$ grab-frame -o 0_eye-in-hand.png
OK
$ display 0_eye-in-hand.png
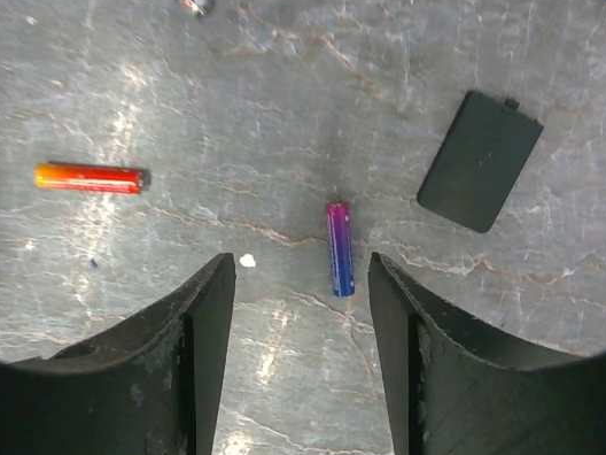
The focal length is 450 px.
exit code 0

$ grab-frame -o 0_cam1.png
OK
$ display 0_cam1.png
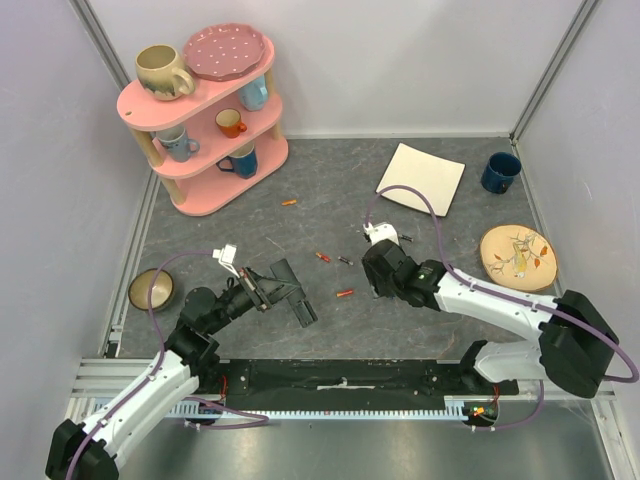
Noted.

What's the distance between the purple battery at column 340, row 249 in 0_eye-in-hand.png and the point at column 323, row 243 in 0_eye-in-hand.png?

About 0.5 inches apart.

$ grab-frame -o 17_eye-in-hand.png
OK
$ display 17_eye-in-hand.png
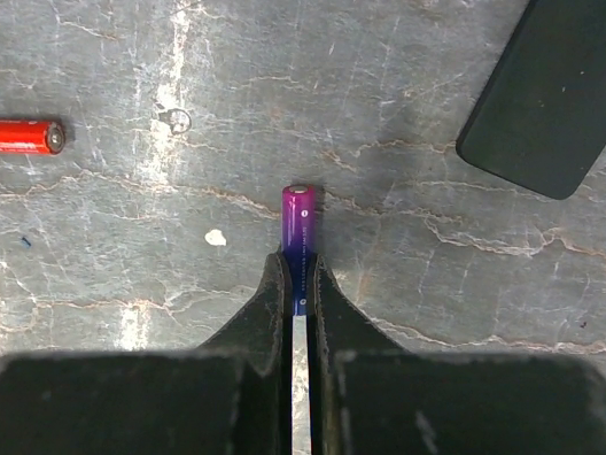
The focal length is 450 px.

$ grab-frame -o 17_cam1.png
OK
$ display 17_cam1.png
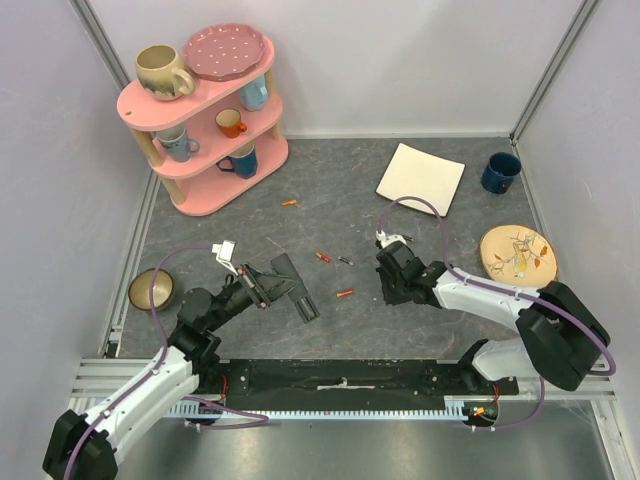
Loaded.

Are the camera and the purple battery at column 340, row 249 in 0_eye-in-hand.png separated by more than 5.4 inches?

Yes

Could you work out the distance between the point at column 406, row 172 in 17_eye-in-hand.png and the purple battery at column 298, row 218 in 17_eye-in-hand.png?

My estimate is 1.4 inches.

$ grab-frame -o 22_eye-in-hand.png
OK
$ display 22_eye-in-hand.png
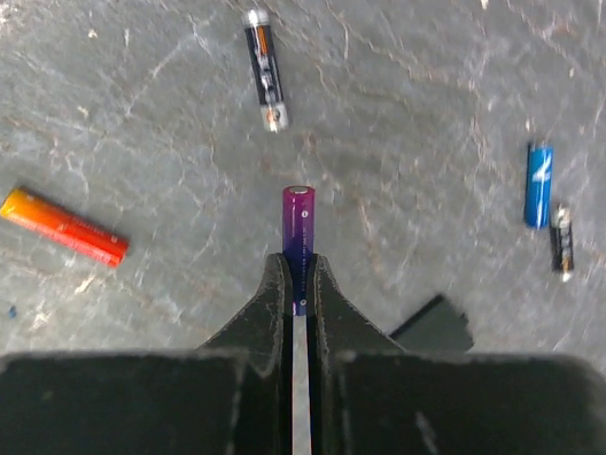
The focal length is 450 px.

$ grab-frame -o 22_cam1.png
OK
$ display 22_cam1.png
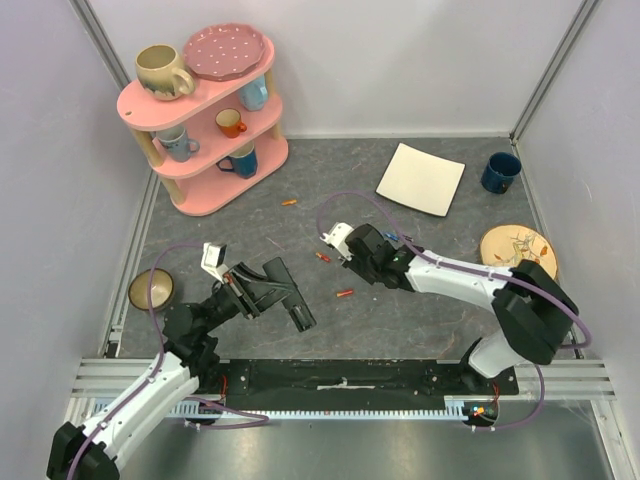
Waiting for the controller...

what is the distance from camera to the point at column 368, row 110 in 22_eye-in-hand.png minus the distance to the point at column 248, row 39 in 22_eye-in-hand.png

The point at column 368, row 110 in 22_eye-in-hand.png is farther by 1.1 inches.

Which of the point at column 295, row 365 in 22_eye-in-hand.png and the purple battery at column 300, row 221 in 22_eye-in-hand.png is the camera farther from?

I'd go with the purple battery at column 300, row 221 in 22_eye-in-hand.png.

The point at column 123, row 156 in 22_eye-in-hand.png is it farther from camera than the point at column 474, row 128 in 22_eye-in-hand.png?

No

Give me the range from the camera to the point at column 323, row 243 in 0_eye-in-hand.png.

It's 8.3 inches away.

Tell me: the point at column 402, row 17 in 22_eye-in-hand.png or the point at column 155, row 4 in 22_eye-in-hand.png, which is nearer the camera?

The point at column 155, row 4 in 22_eye-in-hand.png is in front.

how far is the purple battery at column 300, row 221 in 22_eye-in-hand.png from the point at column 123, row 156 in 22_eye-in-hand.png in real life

Roughly 2.9 inches.

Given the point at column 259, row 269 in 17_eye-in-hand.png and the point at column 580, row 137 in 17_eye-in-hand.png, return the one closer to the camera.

The closer one is the point at column 580, row 137 in 17_eye-in-hand.png.

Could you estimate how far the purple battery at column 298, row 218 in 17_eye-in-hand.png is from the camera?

It's 5.5 inches away.

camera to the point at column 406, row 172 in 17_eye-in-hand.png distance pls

5.5 inches from the camera.

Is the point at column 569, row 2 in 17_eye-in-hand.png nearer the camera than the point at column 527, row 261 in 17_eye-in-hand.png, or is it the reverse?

The point at column 569, row 2 in 17_eye-in-hand.png, by the look of it.

